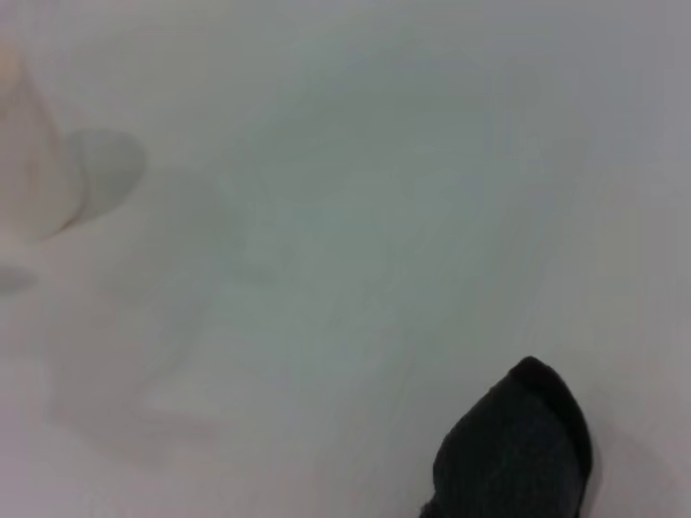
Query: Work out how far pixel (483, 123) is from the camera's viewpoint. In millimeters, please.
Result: Estimated at 346 mm.
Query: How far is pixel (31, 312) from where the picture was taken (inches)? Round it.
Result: 12 in from the camera.
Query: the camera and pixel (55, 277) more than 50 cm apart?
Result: no
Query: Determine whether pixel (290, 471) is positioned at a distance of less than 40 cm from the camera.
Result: yes
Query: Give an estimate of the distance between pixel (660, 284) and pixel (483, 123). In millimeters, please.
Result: ~124 mm
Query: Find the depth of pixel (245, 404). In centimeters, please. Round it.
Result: 27 cm or so.
